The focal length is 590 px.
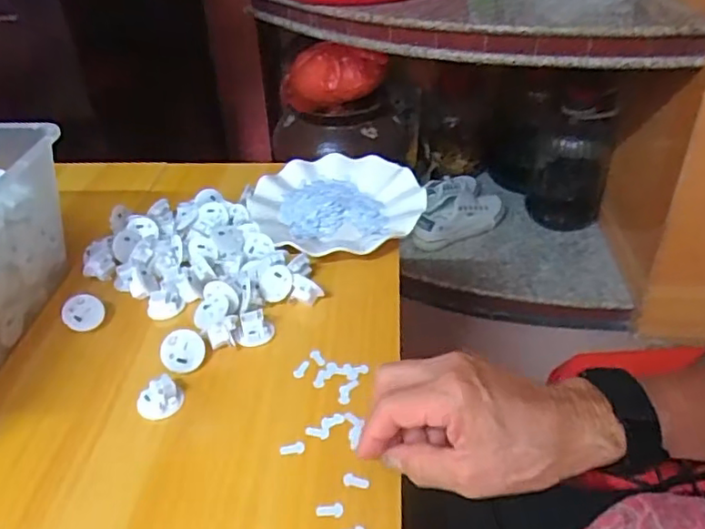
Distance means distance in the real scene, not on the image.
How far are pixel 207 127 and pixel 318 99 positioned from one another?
38.2cm

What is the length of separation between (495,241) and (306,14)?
2.090 ft

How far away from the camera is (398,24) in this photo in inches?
36.71

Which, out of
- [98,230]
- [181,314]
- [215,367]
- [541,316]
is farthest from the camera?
[541,316]

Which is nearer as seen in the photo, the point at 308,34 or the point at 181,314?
the point at 181,314

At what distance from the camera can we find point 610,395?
0.360 meters

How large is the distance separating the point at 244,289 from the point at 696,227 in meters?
0.824

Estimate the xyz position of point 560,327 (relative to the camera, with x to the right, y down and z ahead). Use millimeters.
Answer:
(413, 121, 1207)

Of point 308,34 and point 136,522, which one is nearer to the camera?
point 136,522

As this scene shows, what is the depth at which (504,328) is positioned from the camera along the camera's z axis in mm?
1226

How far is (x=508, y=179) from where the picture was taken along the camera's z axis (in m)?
1.462

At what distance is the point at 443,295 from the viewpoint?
4.030ft

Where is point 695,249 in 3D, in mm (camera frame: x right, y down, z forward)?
(583, -29, 1028)

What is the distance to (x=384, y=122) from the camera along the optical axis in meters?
1.311

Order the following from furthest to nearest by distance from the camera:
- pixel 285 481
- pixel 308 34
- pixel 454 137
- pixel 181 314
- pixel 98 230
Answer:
1. pixel 454 137
2. pixel 308 34
3. pixel 98 230
4. pixel 181 314
5. pixel 285 481

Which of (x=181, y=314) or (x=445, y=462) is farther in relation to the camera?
(x=181, y=314)

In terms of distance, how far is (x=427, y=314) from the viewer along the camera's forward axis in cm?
124.0

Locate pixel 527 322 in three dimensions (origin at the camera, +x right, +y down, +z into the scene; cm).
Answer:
(35.1, 11.3, 122.1)

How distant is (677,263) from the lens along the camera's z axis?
1.053m

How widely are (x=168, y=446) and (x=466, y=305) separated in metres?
0.884

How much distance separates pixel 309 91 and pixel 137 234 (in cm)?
69.6

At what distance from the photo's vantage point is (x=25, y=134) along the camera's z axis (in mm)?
524

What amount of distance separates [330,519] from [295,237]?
284mm
